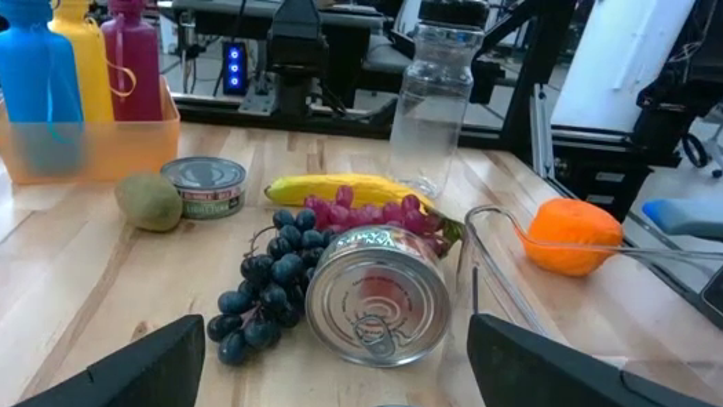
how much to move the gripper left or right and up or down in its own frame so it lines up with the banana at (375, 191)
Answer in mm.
To center the banana at (375, 191) on the tool axis, the gripper moves 67 mm to the right and 41 mm down.
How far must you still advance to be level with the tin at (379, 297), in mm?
141 mm.
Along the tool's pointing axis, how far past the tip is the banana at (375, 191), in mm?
About 354 mm, forward only.
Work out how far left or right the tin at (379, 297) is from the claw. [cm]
For the tin at (379, 297): 3.7 cm to the right.
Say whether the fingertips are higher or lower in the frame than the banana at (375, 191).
In the frame, the fingertips appear lower than the banana at (375, 191).
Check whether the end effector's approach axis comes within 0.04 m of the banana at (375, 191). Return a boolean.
false
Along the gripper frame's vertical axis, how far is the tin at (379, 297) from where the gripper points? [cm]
For the arm to point straight at the tin at (379, 297), its up/down shift in the tool frame is 5.8 cm down.
